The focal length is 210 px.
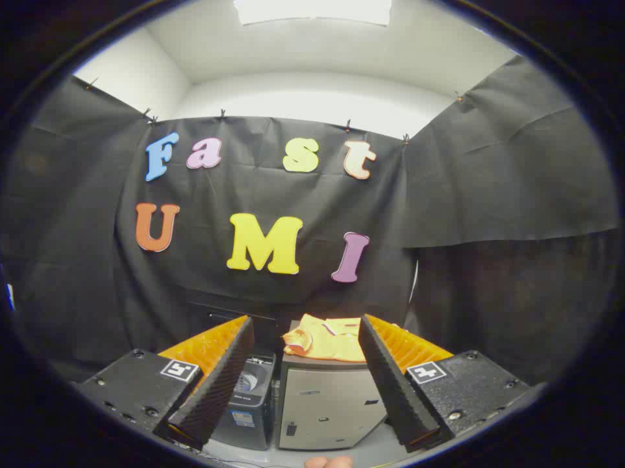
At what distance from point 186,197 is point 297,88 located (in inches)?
48.55

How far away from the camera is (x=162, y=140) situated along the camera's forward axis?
1026mm

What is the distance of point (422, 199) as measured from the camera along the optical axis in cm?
99.8

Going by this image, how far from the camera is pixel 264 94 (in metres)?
1.204

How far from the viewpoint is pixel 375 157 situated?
117.0 centimetres

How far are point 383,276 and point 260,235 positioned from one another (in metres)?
0.697

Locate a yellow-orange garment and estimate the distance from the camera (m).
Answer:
(324, 339), 0.542 m

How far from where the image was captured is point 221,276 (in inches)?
39.49

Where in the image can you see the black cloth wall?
[508,182]

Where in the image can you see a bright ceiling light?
[312,10]

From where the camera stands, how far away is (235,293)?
99.8 centimetres

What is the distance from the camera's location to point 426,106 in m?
1.302

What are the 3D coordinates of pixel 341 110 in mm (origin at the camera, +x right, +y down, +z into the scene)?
(205, -1005, 1231)

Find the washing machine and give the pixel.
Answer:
(249, 403)

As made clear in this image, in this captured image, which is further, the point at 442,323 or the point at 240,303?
the point at 240,303

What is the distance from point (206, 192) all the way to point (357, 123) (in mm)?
1096

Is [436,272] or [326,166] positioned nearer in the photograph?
[436,272]

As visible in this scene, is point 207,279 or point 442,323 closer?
point 442,323

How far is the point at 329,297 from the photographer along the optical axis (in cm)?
104.6

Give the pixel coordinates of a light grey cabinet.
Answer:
(327,406)

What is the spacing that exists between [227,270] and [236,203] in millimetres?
405

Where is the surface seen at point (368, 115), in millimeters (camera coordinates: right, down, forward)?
(402, -987, 1244)
